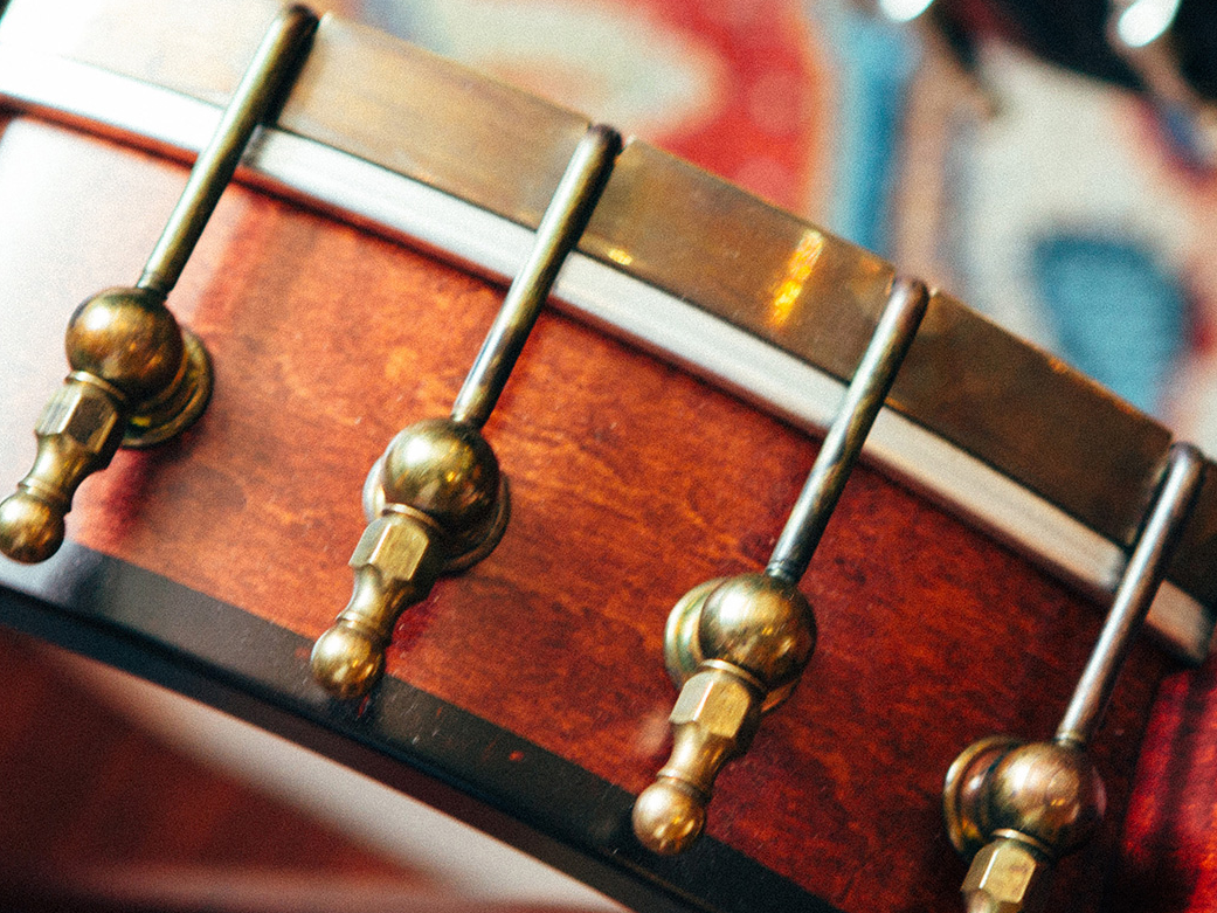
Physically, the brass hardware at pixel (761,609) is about 7.3 cm in length.
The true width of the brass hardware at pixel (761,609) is 1.4 cm.
